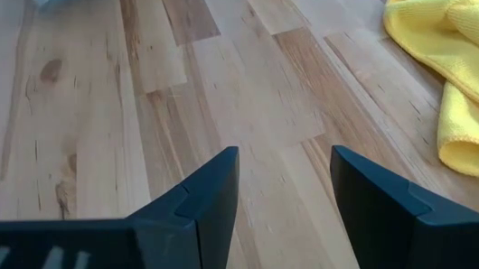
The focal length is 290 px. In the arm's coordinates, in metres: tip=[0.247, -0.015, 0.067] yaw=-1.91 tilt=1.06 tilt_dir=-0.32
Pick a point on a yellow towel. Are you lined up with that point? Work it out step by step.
Yellow towel: pixel (464, 22)
Where the gripper would land if it went straight down: (282, 229)
Error right in the image ≈ 0.164 m
Error up in the image ≈ 0.162 m
Image right, in the arm's axes = (cos(yaw), sin(yaw)) = (cos(-1.91), sin(-1.91)) = (-0.333, -0.943)
Image up, in the arm's axes = (-sin(yaw), cos(yaw)) = (0.943, -0.333)
Move = error right · image right + error up · image up = 0.164 · (-0.333, -0.943) + 0.162 · (0.943, -0.333) = (0.098, -0.209) m
Goal = tip + move = (0.247, -0.015) + (0.098, -0.209) = (0.345, -0.224) m
Length of the move = √(0.098² + (-0.209)²) = 0.231 m
Lined up (within 0.02 m)? 0.231 ≥ 0.02, so no
